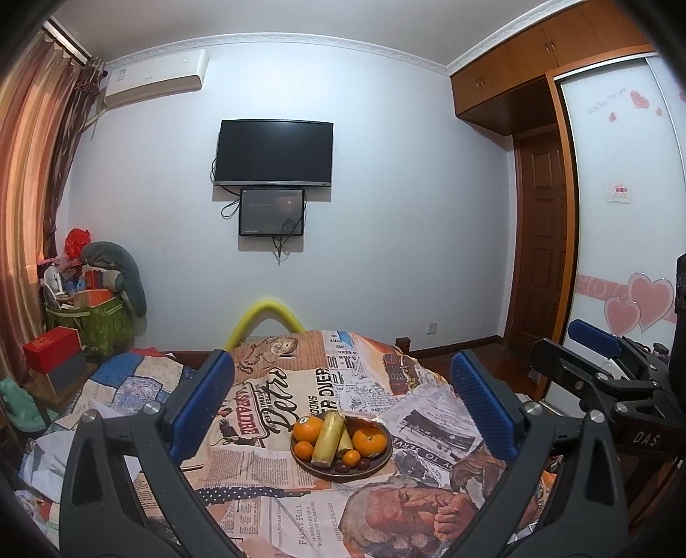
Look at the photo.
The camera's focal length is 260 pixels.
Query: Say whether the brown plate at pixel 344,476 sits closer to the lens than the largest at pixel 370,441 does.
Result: yep
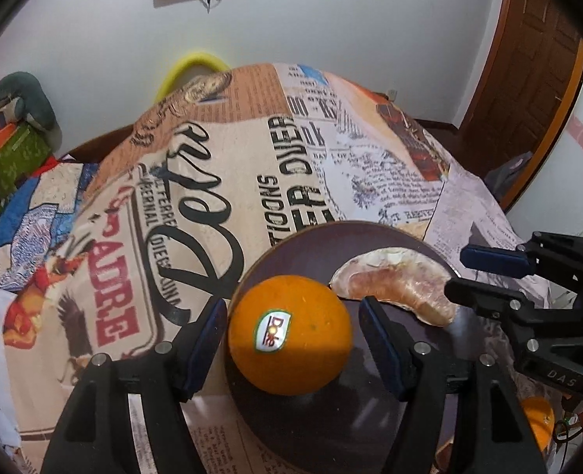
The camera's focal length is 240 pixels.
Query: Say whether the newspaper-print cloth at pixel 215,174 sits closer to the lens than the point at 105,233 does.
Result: nope
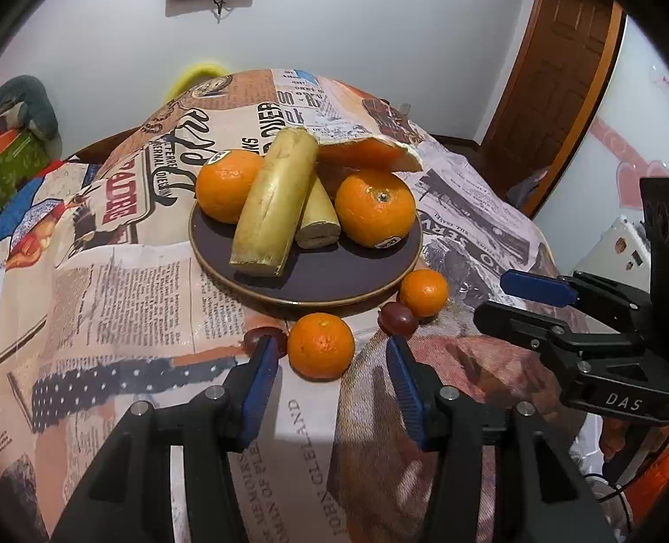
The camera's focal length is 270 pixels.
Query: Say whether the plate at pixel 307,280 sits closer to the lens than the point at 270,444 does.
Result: nope
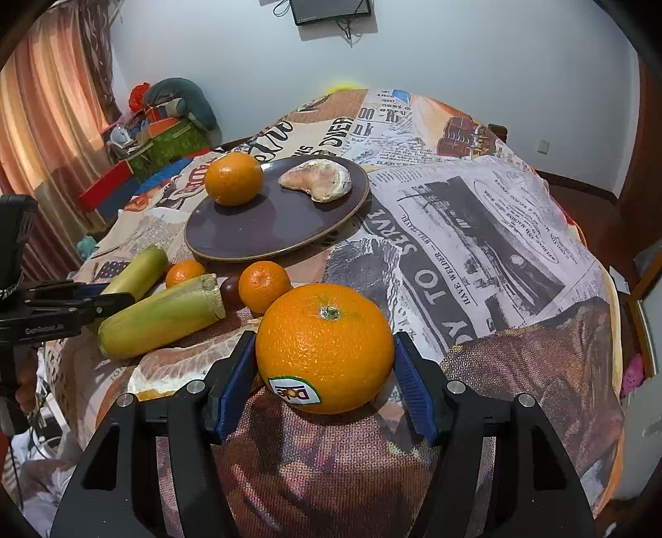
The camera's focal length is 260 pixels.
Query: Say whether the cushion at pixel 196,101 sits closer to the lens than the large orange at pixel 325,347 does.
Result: nope
